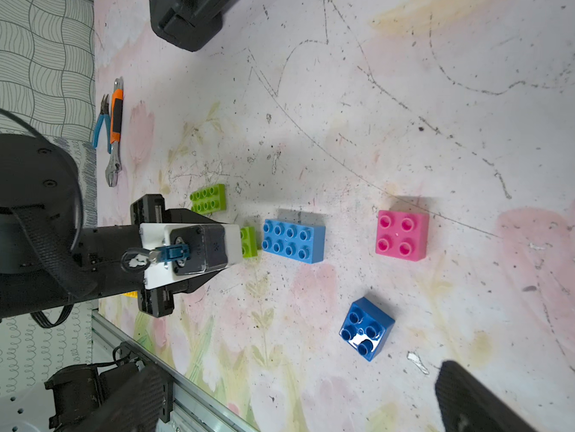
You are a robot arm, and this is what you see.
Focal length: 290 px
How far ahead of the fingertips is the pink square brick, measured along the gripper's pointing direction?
~11.8 centimetres.

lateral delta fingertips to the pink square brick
Right by 7.3 centimetres.

